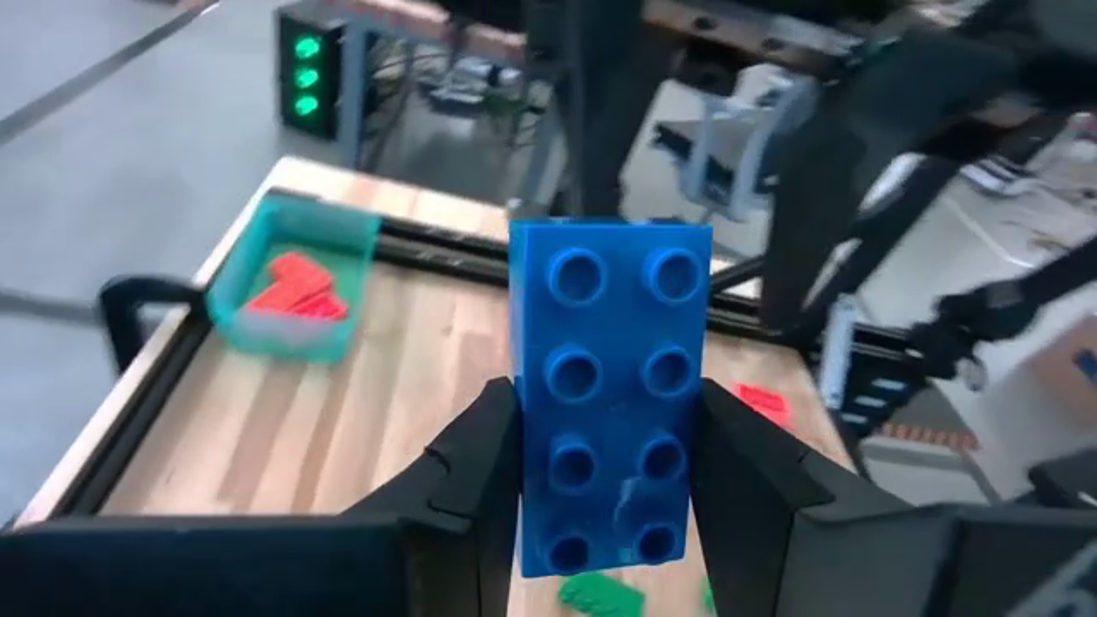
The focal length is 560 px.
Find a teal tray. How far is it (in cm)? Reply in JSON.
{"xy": [314, 228], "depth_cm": 64.7}
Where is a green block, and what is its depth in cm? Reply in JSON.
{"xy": [580, 588], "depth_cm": 43.8}
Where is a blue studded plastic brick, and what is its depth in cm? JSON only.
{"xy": [607, 276], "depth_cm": 9.8}
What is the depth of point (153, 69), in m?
2.604
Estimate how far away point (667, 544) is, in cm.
10.8
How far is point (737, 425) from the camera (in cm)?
8.4
